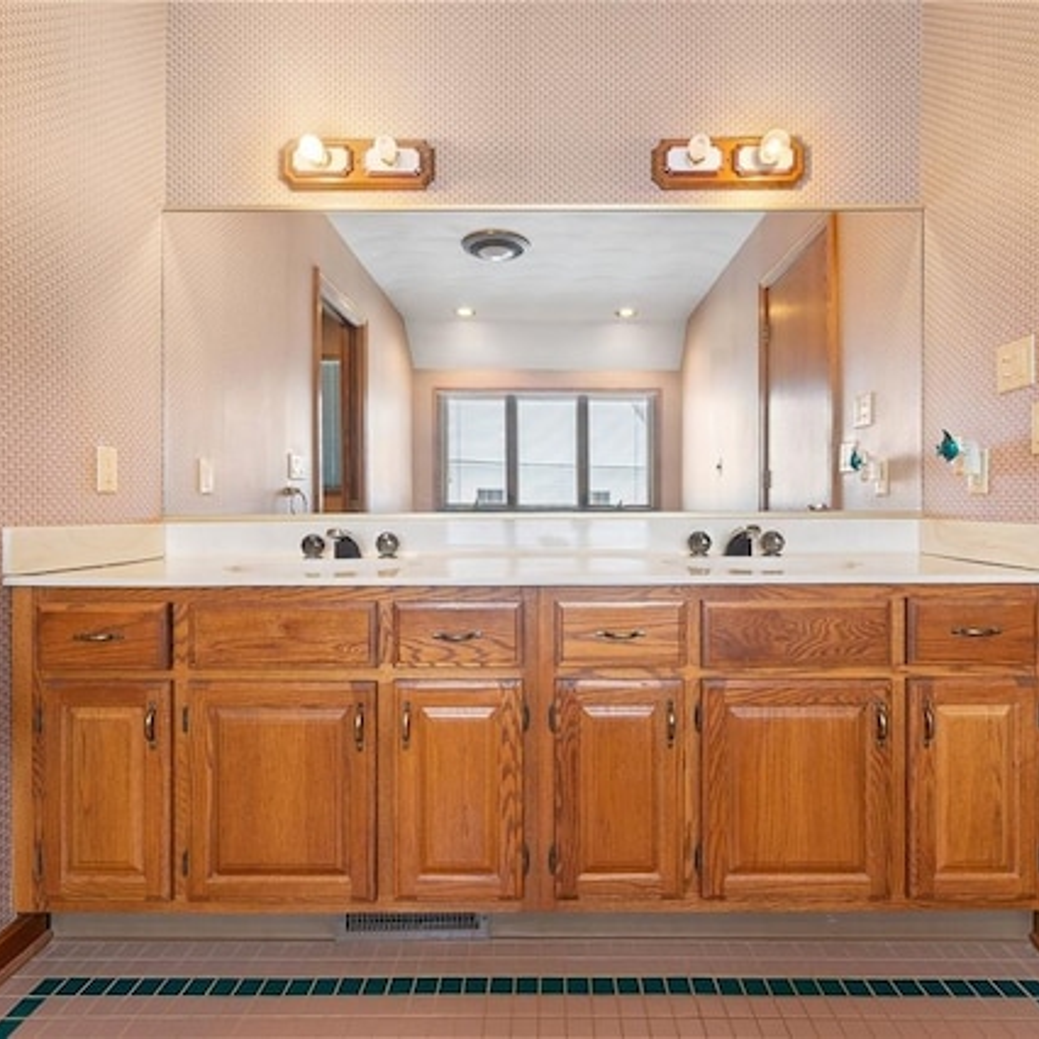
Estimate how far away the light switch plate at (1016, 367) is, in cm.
192.0
